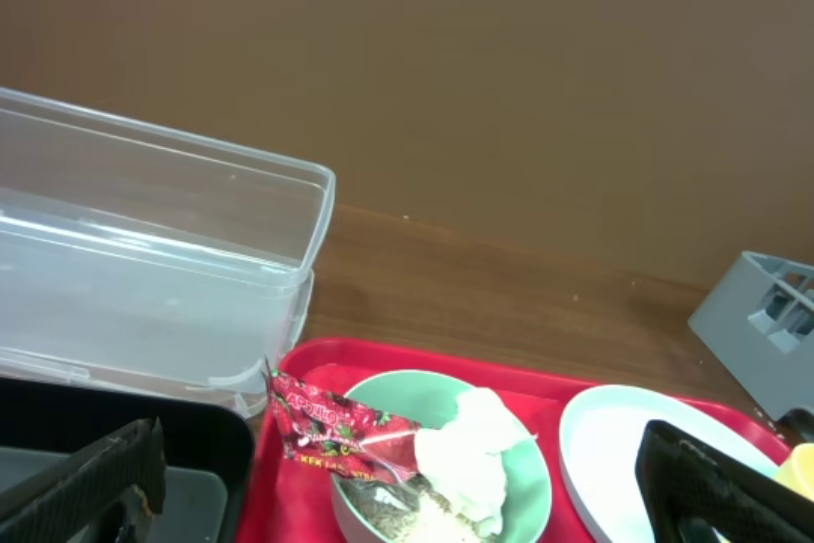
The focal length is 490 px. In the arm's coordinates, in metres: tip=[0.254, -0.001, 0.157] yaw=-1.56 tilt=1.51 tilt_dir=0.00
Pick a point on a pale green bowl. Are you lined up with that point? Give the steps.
Pale green bowl: at (513, 459)
Spot straight below the gripper: below the image
Gap right in the image ~ 0.100 m
Gap up in the image ~ 0.124 m
Image right, in the arm's axes = (cos(yaw), sin(yaw)) = (cos(-1.56), sin(-1.56)) = (0.011, -1.000)
Image up, in the arm's axes = (-sin(yaw), cos(yaw)) = (1.000, 0.011)
Move = gap right * image right + gap up * image up = 0.100 * (0.011, -1.000) + 0.124 * (1.000, 0.011) = (0.125, -0.099) m
Goal = tip + move = (0.254, -0.001) + (0.125, -0.099) = (0.379, -0.100) m
Length of the move = sqrt(0.125**2 + (-0.099)**2) = 0.159 m
Lined up (within 0.02 m)? 0.159 >= 0.02, so no
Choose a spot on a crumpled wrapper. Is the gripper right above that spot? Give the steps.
Crumpled wrapper: at (332, 430)
Spot straight below the gripper: below the image
Gap right in the image ~ -0.006 m
Gap up in the image ~ 0.105 m
Image right, in the arm's axes = (cos(yaw), sin(yaw)) = (cos(-1.56), sin(-1.56)) = (0.011, -1.000)
Image up, in the arm's axes = (-sin(yaw), cos(yaw)) = (1.000, 0.011)
Move = gap right * image right + gap up * image up = -0.006 * (0.011, -1.000) + 0.105 * (1.000, 0.011) = (0.105, 0.007) m
Goal = tip + move = (0.254, -0.001) + (0.105, 0.007) = (0.359, 0.006) m
Length of the move = sqrt(0.105**2 + 0.007**2) = 0.105 m
Lined up (within 0.02 m)? 0.105 >= 0.02, so no
